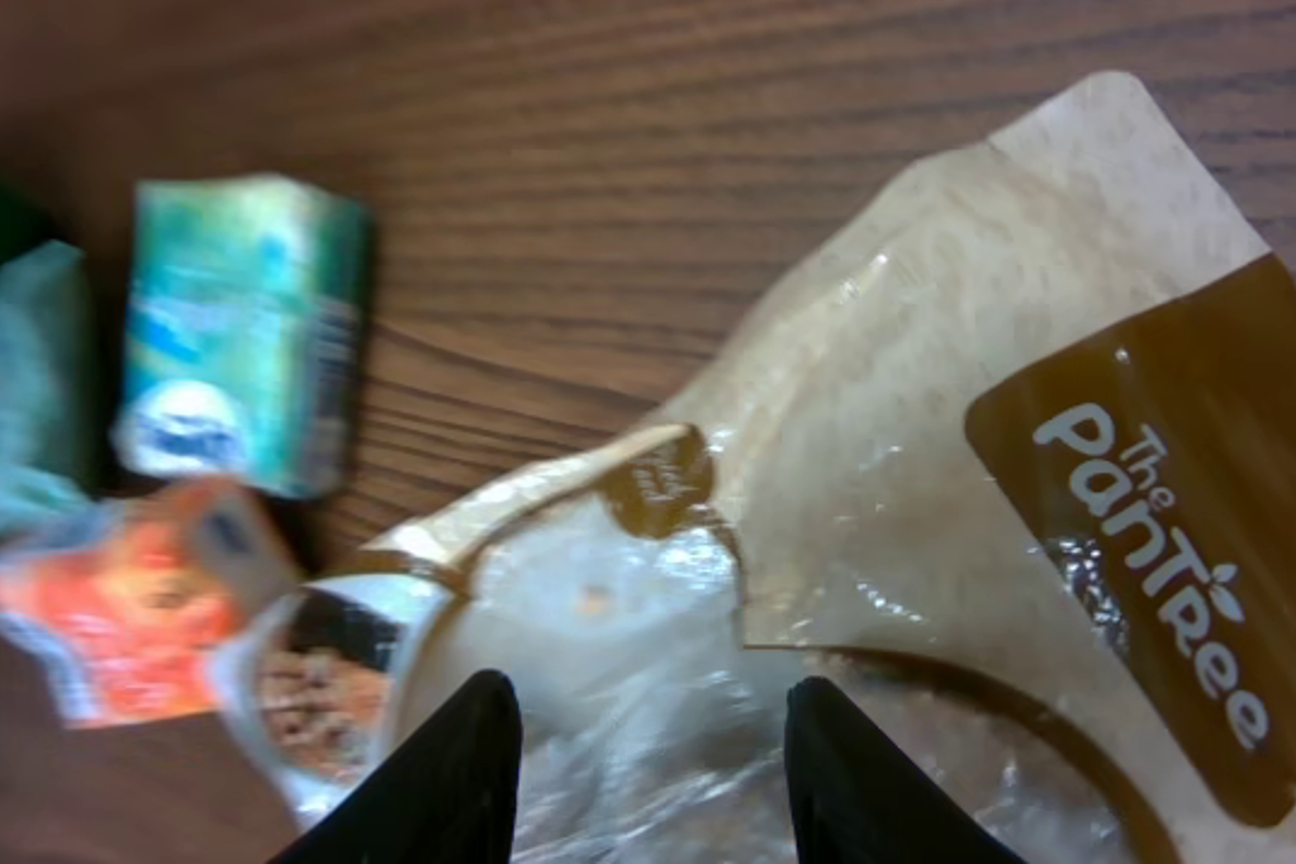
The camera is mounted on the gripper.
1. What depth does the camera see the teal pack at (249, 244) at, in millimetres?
about 186 millimetres
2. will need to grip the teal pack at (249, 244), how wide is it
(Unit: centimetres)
about 6 centimetres
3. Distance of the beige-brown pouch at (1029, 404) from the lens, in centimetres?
about 12 centimetres
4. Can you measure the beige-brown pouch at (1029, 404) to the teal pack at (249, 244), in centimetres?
about 17 centimetres
